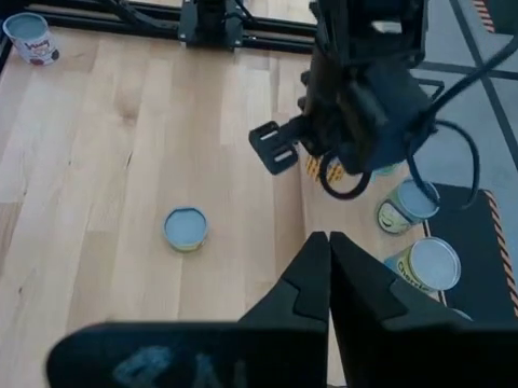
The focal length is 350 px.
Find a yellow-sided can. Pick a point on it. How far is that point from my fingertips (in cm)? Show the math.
Where the fingertips would meet: pixel (322, 251), depth ≈ 10.9 cm
Yellow-sided can: pixel (426, 264), depth ≈ 43.7 cm
Forward = object depth − fingertip depth = 43.7 − 10.9 = 32.8 cm
Right of the fingertips ≈ 16.3 cm
Down from the fingertips ≈ 7.3 cm
Straight-line distance = √(forward² + right² + down²) = √(32.8² + 16.3² + 7.3²) = 37.3 cm
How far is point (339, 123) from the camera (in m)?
0.350
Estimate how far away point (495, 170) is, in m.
1.866
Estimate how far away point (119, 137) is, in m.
0.590
